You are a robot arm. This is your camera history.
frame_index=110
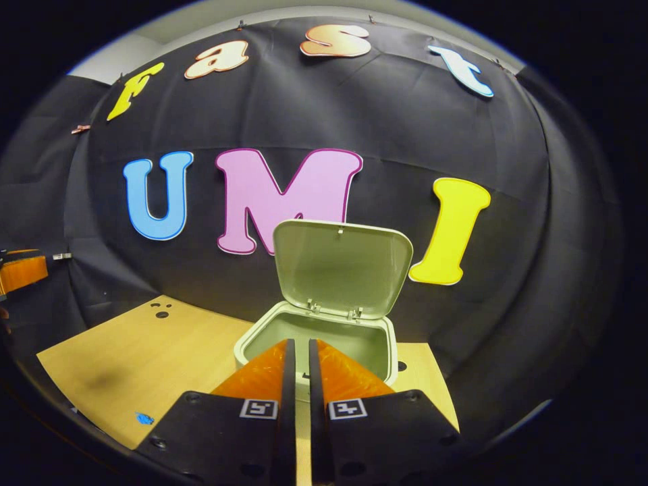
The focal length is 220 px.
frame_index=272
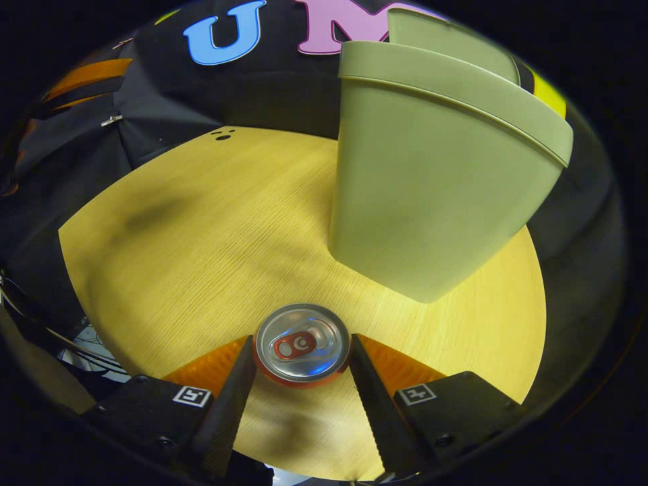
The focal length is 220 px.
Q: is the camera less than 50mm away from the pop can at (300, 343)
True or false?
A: false
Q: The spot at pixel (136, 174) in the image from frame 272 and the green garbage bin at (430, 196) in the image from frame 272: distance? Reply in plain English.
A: Straight line: 685mm.
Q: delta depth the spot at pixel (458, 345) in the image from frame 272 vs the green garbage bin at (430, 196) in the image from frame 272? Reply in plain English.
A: The gap is 56mm.
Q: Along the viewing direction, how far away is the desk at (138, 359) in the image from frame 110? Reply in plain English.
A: 329mm from the camera.
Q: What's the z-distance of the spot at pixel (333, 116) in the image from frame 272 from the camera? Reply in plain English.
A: Roughly 497mm.
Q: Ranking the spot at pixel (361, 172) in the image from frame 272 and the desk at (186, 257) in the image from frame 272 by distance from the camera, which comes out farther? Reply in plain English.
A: The desk at (186, 257) in the image from frame 272, I'd say.
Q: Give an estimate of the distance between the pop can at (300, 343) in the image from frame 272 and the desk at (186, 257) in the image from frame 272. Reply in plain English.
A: Around 227mm, point to point.
